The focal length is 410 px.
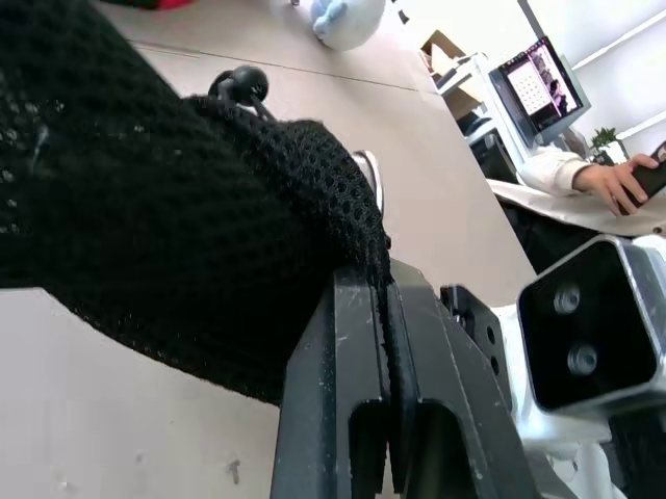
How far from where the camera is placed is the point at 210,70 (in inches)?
9.95

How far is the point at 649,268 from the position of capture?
0.344 feet

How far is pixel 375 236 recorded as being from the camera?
0.088m

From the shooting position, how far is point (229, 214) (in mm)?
77

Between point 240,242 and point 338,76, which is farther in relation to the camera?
point 338,76

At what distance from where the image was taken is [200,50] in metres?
0.253

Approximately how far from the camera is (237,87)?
127mm

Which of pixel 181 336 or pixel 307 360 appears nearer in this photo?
pixel 307 360

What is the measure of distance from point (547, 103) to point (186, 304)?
5.658 feet

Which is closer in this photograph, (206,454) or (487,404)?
(487,404)

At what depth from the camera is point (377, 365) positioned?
2.39 inches

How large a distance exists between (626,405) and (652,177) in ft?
2.470

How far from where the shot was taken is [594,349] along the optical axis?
10.5cm

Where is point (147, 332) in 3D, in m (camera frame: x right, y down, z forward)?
(-0.038, 0.017, 0.083)

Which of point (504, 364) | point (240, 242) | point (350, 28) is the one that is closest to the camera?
point (240, 242)

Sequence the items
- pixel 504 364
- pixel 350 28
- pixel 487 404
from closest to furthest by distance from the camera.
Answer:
1. pixel 487 404
2. pixel 504 364
3. pixel 350 28

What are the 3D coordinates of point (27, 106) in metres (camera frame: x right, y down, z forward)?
(-0.050, -0.024, 0.065)

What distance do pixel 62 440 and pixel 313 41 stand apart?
1.193 ft

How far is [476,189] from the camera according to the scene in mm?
559

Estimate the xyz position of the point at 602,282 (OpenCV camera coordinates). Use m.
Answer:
(0.072, 0.008, 0.109)

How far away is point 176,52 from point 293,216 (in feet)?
0.668

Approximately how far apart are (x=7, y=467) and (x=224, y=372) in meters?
0.078
